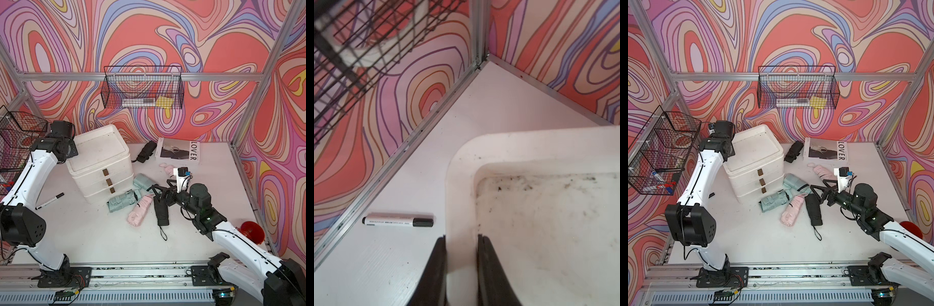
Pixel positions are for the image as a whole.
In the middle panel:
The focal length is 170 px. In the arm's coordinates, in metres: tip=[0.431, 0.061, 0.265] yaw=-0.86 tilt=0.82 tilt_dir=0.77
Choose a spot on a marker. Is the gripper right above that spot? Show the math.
Marker: pixel (398, 223)
Spot straight below the gripper: (470, 224)
Error right in the image ≈ -0.142 m
Error up in the image ≈ 0.004 m
Image right, in the arm's axes = (cos(yaw), sin(yaw)) = (cos(-0.86), sin(-0.86)) = (0.652, -0.758)
Image up, in the arm's axes = (-sin(yaw), cos(yaw)) = (0.758, 0.652)
Move = error right * image right + error up * image up = -0.142 * (0.652, -0.758) + 0.004 * (0.758, 0.652) = (-0.090, 0.110) m
Target = tip + move = (0.431, 0.061) + (-0.090, 0.110) = (0.341, 0.171) m
Length of the move = sqrt((-0.090)^2 + 0.110^2) = 0.142 m
Lined up (within 0.02 m)? 0.142 >= 0.02, so no
